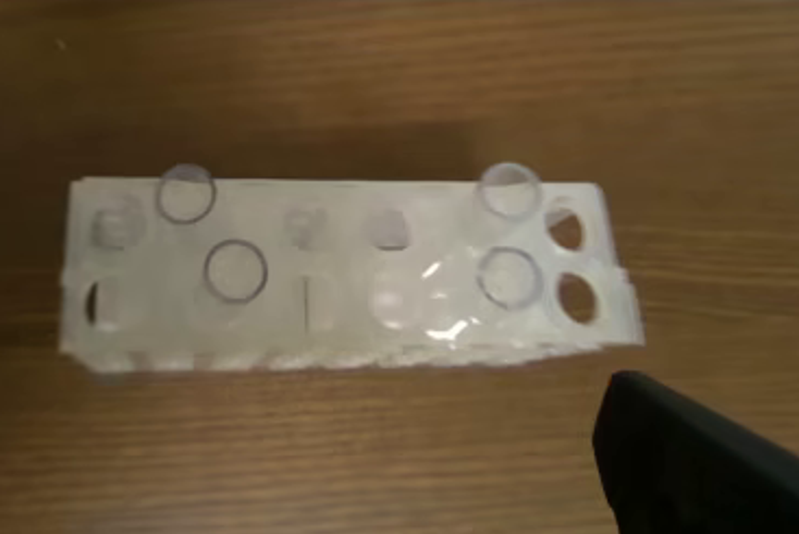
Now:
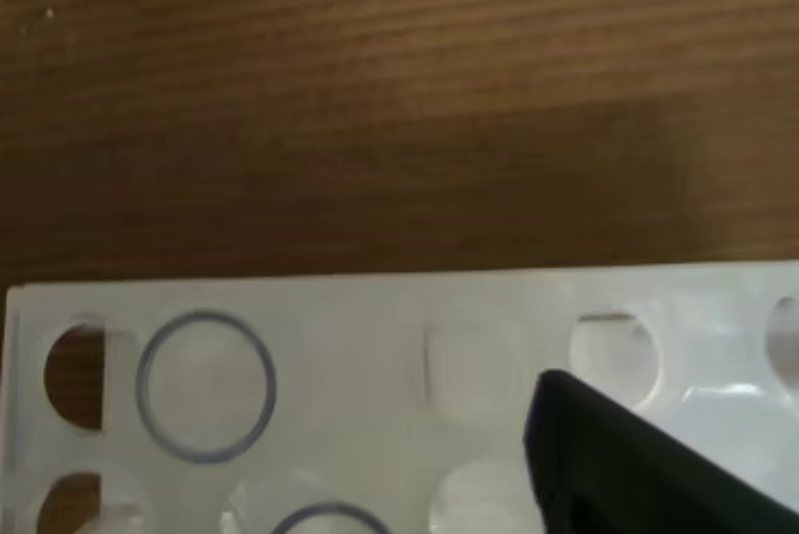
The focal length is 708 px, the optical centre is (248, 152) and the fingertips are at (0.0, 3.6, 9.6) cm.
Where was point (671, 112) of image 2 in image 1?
[472, 132]
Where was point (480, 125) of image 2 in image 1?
[349, 134]
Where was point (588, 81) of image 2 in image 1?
[421, 110]
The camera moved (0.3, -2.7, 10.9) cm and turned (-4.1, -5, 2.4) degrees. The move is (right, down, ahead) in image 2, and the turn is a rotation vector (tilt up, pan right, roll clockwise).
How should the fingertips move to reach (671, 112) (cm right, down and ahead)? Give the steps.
In image 1: (472, 132)
Lens distortion: small
With the camera's turn undone = (472, 132) rotated by (4.1, 5, -2.4) degrees = (541, 69)
Disparity in x = 541 - 671 = -130 px
Pixels from centre = 541 - 248 = 293 px
Depth = (focal length * move right - pixels from centre * move ahead) / disparity = (708 * 0.3 - 293 * 10.9) / (-130) = (212.4 - 3193.7) / (-130) = -2981.3 / (-130) = 22.9 cm
Right of the camera = (x - centre x) * depth / focal length = (671 - 248) * 22.9 / 708 = 13.7 cm
Down from the camera = (y - centre y) * depth / focal length = (112 - 152) * 22.9 / 708 = -1.3 cm
Offset = (right, down, depth) - fingertips = (13.7, -1.3, 22.9) - (0.0, 3.6, 9.6) = (13.7, -4.9, 13.3) cm
Would the fingertips close on that exact spot? no
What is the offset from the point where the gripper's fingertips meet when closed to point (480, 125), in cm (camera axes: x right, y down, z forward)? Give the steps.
In image 1: (349, 134)
Lens distortion: small
With the camera's turn undone = (349, 134) rotated by (4.1, 5, -2.4) degrees = (412, 77)
Disparity in x = 412 - 480 = -68 px
Pixels from centre = 412 - 248 = 164 px
Depth = (focal length * move right - pixels from centre * move ahead) / disparity = (708 * 0.3 - 164 * 10.9) / (-68) = (212.4 - 1787.6) / (-68) = -1575.2 / (-68) = 23.2 cm
Right of the camera = (x - centre x) * depth / focal length = (480 - 248) * 23.2 / 708 = 7.6 cm
Down from the camera = (y - centre y) * depth / focal length = (125 - 152) * 23.2 / 708 = -0.9 cm
Offset = (right, down, depth) - fingertips = (7.6, -0.9, 23.2) - (0.0, 3.6, 9.6) = (7.6, -4.5, 13.6) cm
Would the fingertips close on that exact spot? no
